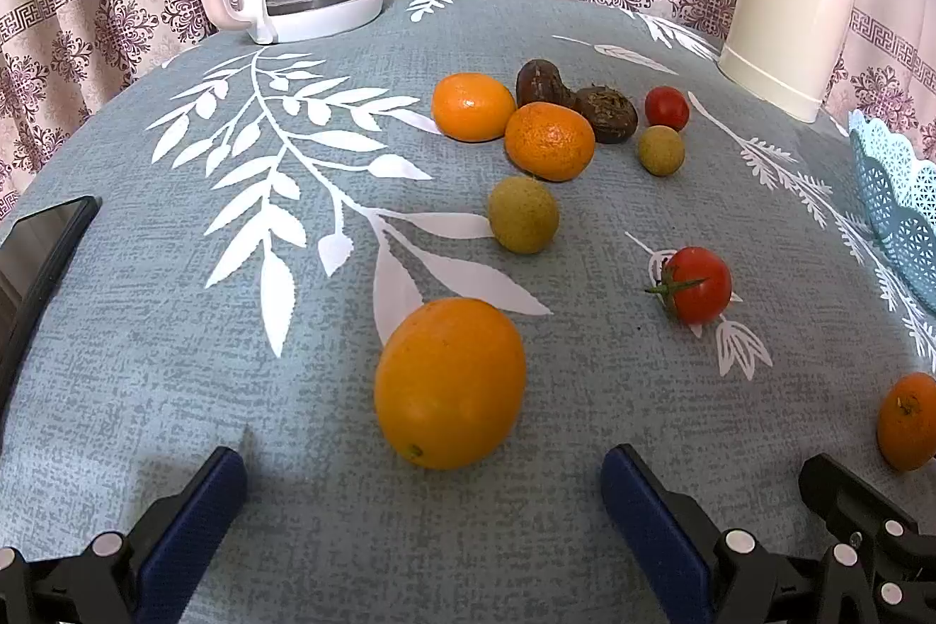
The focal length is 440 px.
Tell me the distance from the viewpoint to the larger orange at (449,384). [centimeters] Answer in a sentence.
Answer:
The depth of the larger orange at (449,384) is 9.2 centimeters.
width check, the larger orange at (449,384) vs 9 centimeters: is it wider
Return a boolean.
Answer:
false
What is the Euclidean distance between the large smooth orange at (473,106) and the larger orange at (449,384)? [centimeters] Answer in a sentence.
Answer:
The large smooth orange at (473,106) and the larger orange at (449,384) are 14.8 centimeters apart.
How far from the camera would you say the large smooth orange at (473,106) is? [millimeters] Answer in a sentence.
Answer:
Looking through the camera, the large smooth orange at (473,106) is about 183 millimeters away.
